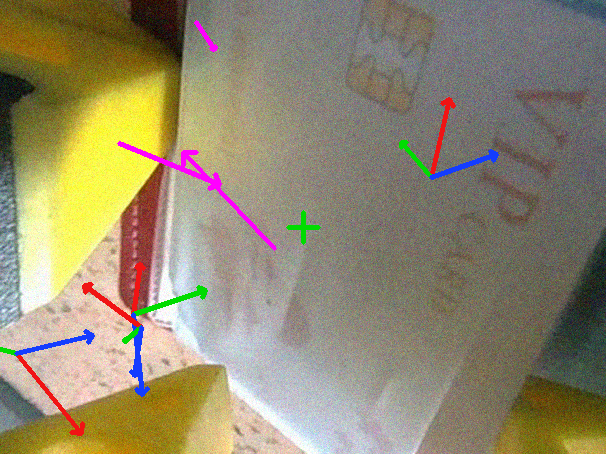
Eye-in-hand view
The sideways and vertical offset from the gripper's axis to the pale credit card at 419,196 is 0.3 in right and 1.4 in up.
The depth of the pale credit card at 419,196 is 2.9 in.
